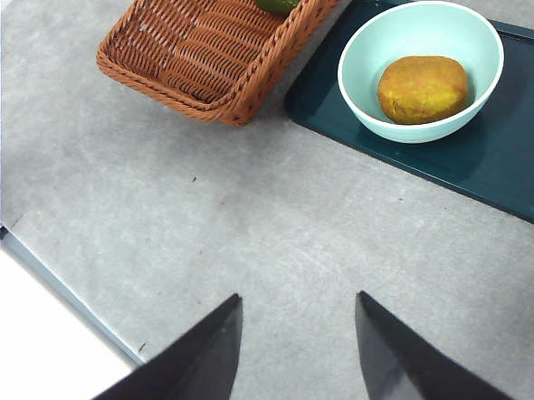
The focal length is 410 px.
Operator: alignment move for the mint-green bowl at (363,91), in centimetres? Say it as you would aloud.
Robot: right: six centimetres and up: four centimetres
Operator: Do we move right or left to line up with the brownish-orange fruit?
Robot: right
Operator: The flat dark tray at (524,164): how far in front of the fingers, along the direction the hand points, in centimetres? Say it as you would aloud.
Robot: twenty centimetres
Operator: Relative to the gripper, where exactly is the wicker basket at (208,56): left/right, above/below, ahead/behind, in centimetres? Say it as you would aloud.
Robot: left: ten centimetres, up: seven centimetres and forward: thirty-eight centimetres
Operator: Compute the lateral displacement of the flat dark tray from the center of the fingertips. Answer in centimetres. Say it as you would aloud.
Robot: right: seventeen centimetres
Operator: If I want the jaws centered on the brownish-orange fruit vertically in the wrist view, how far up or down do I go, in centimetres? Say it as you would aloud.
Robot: up: four centimetres
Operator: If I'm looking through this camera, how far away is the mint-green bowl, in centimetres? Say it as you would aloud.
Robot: thirty-five centimetres
